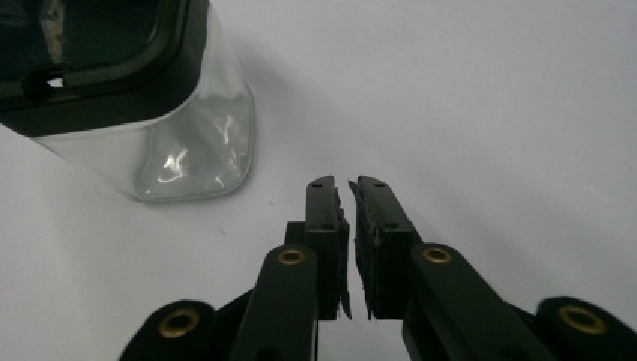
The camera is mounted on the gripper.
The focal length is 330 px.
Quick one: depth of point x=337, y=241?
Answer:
2.9 inches
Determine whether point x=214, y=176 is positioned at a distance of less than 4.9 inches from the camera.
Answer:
no
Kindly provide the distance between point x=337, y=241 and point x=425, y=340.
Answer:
1.0 inches
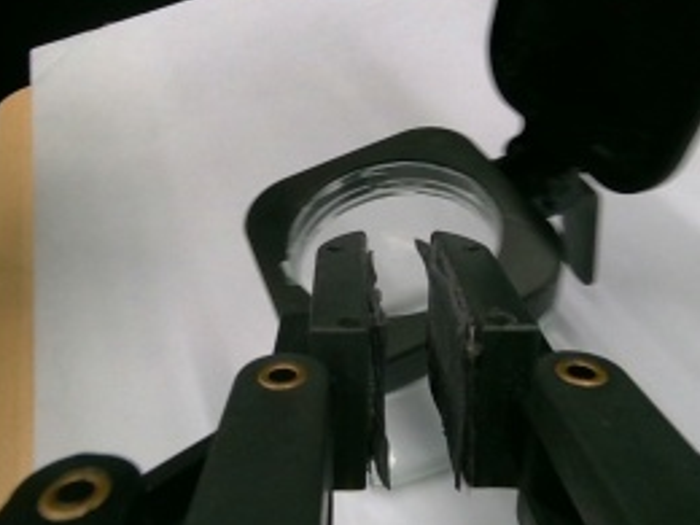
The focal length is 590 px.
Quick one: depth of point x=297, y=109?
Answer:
13.6 inches
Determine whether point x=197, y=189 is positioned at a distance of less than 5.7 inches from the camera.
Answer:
no
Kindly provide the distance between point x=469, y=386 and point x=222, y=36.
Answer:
15.8 inches
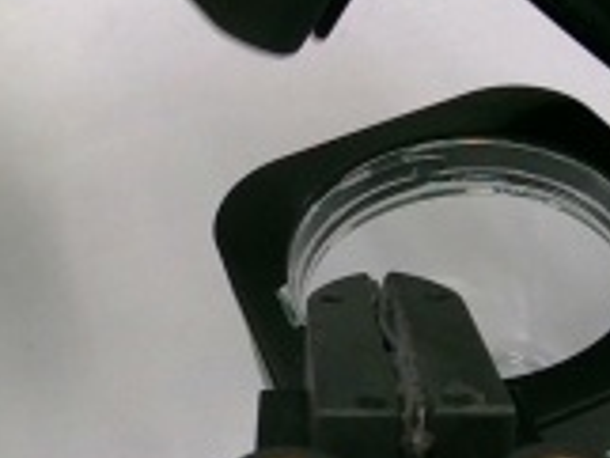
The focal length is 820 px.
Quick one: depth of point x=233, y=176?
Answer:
11.5 inches
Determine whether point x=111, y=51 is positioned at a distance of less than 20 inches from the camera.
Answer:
yes
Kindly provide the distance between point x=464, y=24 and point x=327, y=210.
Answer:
8.6 inches
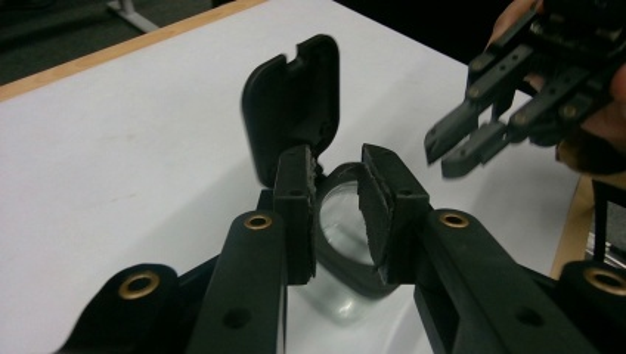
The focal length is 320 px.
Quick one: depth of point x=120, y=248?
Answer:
9.6 inches
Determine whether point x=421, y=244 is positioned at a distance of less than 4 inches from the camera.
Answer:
yes
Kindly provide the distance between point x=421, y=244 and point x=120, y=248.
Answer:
9.6 inches
